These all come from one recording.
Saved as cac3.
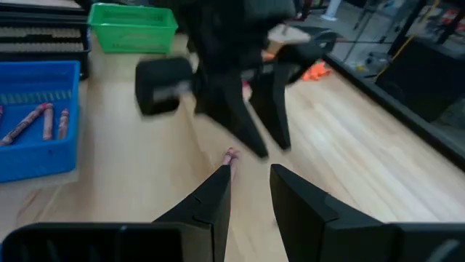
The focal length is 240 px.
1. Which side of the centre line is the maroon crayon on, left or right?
left
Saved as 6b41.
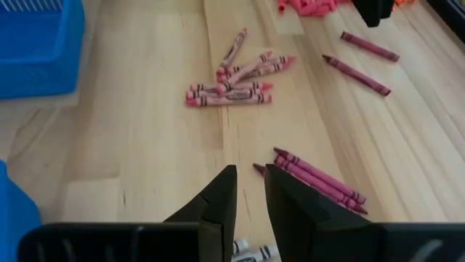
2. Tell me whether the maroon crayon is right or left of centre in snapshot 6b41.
right
